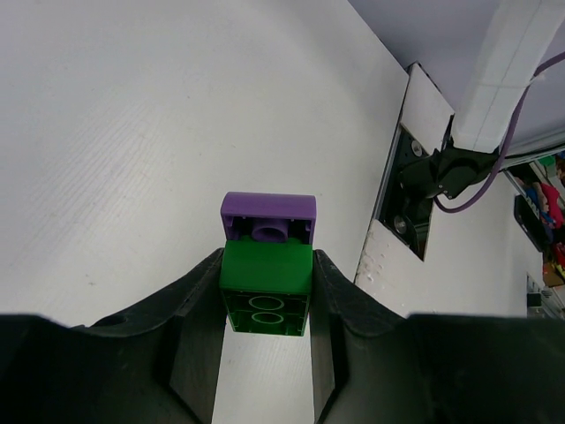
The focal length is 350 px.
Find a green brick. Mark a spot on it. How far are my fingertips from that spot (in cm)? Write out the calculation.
Where the fingertips would meet: at (266, 256), depth ≈ 14.9 cm
Green brick: at (266, 277), depth ≈ 11.5 cm
Ahead = object depth − fingertip depth = 11.5 − 14.9 = -3.4 cm
Right of the fingertips ≈ 0.1 cm
Down from the fingertips ≈ 0.3 cm
Distance = √(ahead² + right² + down²) = √((-3.4)² + 0.1² + 0.3²) = 3.4 cm
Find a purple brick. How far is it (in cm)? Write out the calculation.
Position in the image: (275, 218)
Edges: (220, 215), (315, 219)
Span in the image = √((315 − 220)² + (219 − 215)²) = 95 px
True span ≈ 3.1 cm
Depth = focal length × true span ÷ span in the image = 350 × 3.1 ÷ 95 = 11.4 cm
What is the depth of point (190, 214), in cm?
32.9
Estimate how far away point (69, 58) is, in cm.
29.3
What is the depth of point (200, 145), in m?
0.35
